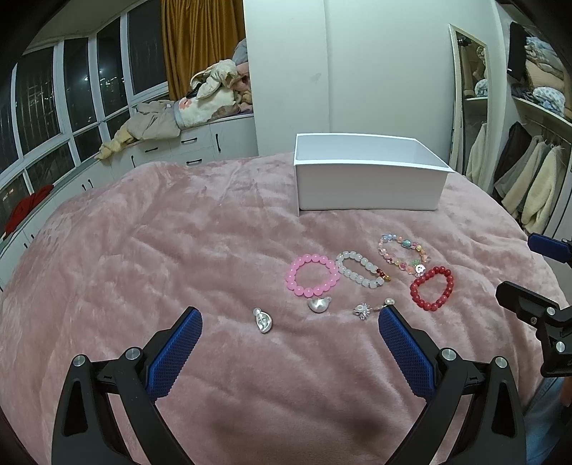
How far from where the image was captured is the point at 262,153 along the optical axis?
1.10 metres

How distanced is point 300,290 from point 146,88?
2.44m

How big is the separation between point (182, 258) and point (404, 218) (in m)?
0.38

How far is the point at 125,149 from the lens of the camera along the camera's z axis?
1296 mm

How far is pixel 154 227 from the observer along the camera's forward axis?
1.152ft

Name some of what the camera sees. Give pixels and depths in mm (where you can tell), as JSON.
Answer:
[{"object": "red bead bracelet", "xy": [432, 288]}, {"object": "pink blanket", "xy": [143, 250], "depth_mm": 312}, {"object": "white open box", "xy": [368, 186], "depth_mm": 344}, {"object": "white bead bracelet", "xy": [359, 274]}, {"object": "multicolour bracelet", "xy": [404, 254]}, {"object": "spiky charm", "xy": [362, 310], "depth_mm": 237}]

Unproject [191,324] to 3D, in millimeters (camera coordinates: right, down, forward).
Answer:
(-47, 38, 97)

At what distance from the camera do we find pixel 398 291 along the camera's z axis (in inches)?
9.91

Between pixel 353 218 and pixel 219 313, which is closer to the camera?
pixel 219 313

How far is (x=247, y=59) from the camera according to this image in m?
1.02

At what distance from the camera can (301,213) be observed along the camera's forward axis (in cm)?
38.5

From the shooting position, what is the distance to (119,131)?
3.932 feet

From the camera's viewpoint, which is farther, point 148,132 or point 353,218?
point 148,132

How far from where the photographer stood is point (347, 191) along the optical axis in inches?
14.04

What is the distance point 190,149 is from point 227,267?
1432 mm

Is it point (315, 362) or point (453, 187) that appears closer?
point (315, 362)

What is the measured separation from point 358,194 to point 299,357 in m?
0.28

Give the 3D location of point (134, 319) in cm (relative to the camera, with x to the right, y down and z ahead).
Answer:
(-19.8, 9.3, 22.2)
